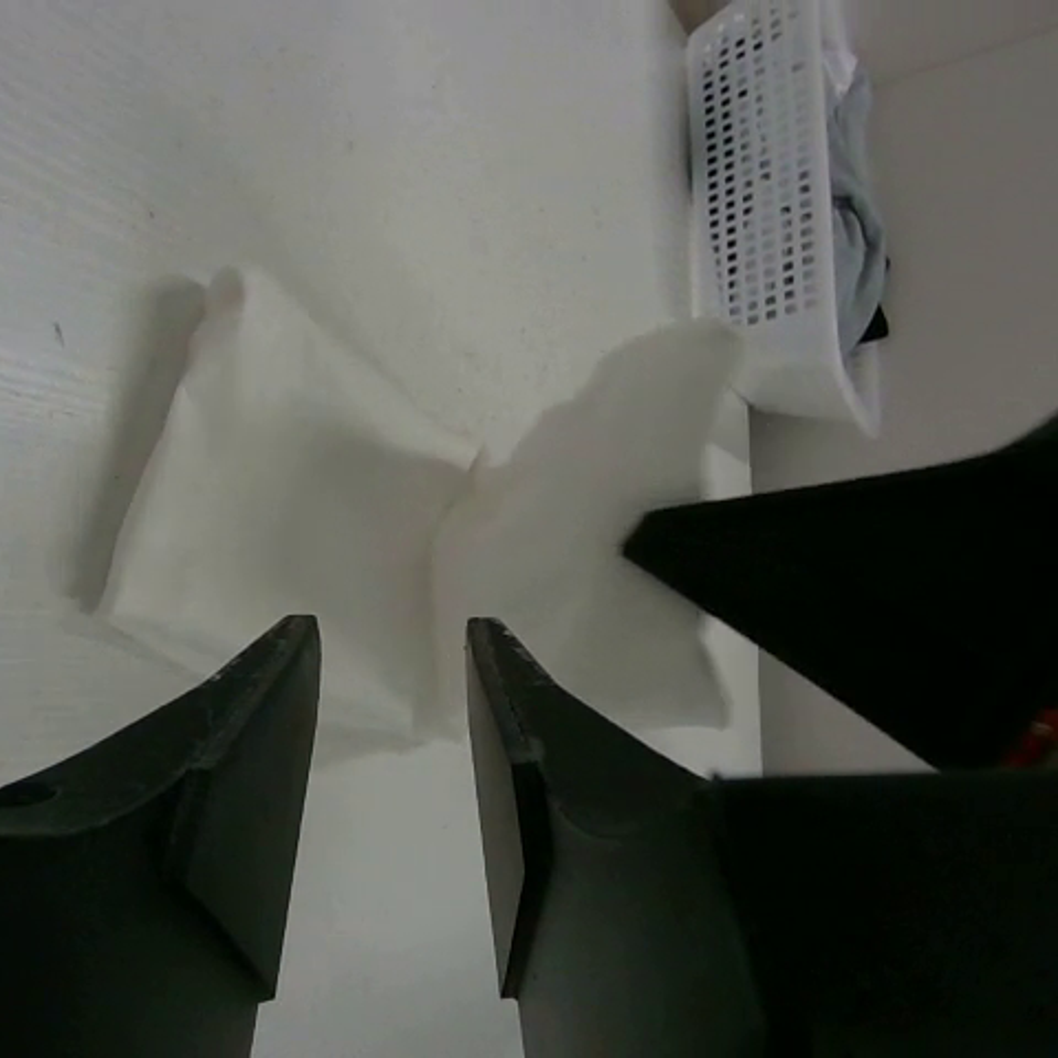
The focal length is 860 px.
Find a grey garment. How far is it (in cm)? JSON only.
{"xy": [860, 241], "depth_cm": 75.3}
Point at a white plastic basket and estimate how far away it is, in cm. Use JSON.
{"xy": [763, 210], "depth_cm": 62.2}
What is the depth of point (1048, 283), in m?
0.71
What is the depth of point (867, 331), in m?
0.78
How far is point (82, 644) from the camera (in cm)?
22.1
